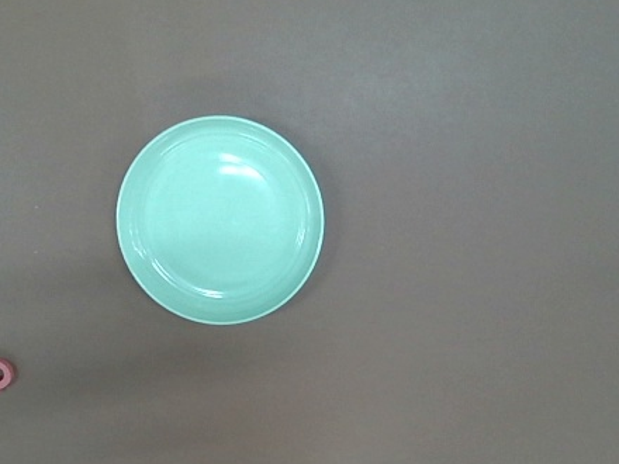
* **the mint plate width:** 0.198 m
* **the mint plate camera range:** 0.539 m
